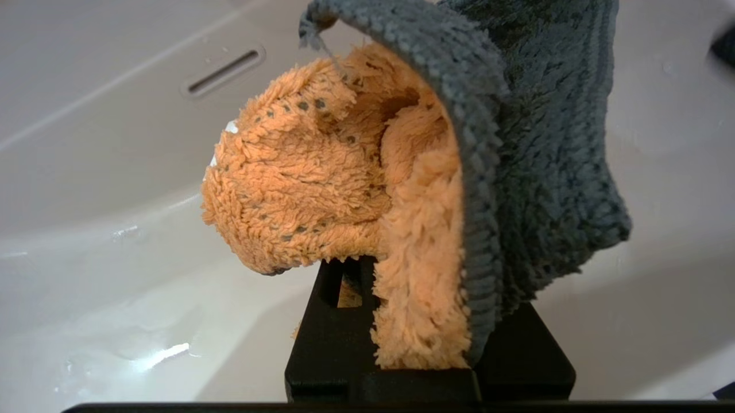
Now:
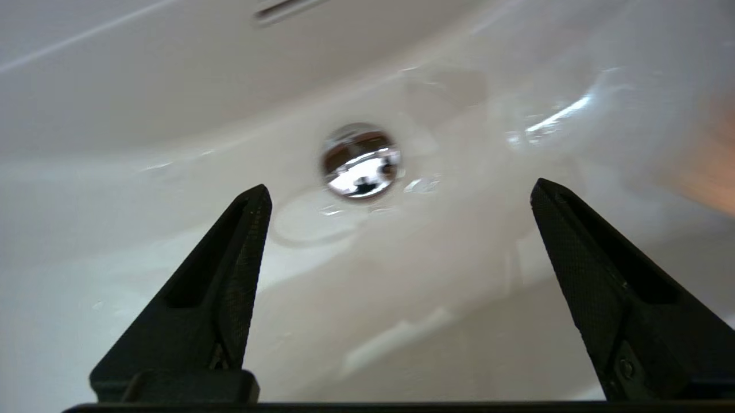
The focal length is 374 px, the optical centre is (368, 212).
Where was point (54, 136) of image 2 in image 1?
[45, 212]
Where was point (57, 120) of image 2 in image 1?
[46, 198]
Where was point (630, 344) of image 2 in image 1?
on the gripper
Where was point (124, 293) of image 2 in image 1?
[110, 351]
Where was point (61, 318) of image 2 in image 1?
[51, 380]
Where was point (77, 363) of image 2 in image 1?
out of view
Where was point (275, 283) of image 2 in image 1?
[246, 335]
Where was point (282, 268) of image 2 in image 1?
[252, 320]
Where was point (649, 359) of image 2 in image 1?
on the gripper
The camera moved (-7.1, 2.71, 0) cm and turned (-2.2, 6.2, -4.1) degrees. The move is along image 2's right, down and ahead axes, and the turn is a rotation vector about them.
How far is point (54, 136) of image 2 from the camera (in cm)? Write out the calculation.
Match in image 1: (45, 212)
Lens distortion: small
With the camera's turn undone = (45, 212) rotated by (2.2, -6.2, 4.1) degrees = (-33, 170)
Shift in x = -33 − 54 = -87 px
Pixels from centre = -33 − 368 = -401 px
Depth = (focal length × move right − pixels from centre × move ahead) ÷ shift = (374 × (-7.1) − (-401) × 0) ÷ (-87) = (-2655.4 − 0) ÷ (-87) = -2655.4 ÷ (-87) = 30.5 cm
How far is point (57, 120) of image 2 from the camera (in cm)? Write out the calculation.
Match in image 1: (46, 198)
Lens distortion: small
With the camera's turn undone = (46, 198) rotated by (2.2, -6.2, 4.1) degrees = (-31, 154)
Shift in x = -31 − 57 = -88 px
Pixels from centre = -31 − 368 = -399 px
Depth = (focal length × move right − pixels from centre × move ahead) ÷ shift = (374 × (-7.1) − (-399) × 0) ÷ (-88) = (-2655.4 − 0) ÷ (-88) = -2655.4 ÷ (-88) = 30.2 cm
